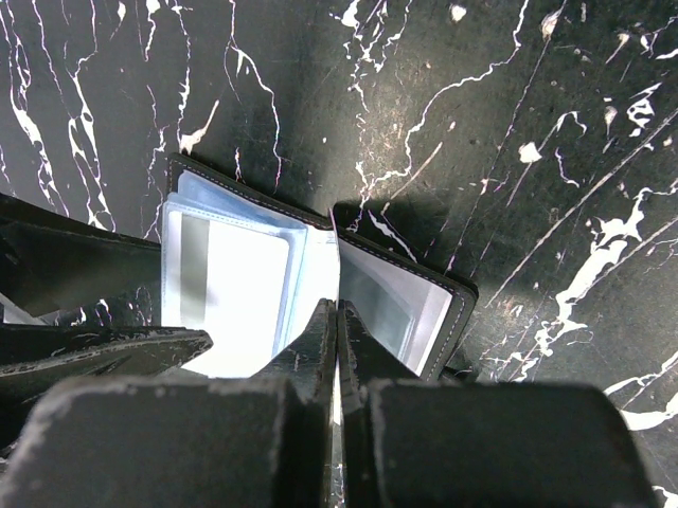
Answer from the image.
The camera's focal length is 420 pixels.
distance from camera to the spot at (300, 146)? Roughly 17.0 cm from the viewpoint.
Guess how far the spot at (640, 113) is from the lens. I'd estimate 11.4 cm.
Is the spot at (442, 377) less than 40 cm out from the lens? yes
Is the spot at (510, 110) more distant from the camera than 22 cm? no
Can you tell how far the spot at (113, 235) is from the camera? Depth: 18.9 cm.
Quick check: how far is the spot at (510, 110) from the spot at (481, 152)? Somewhere around 1.5 cm.
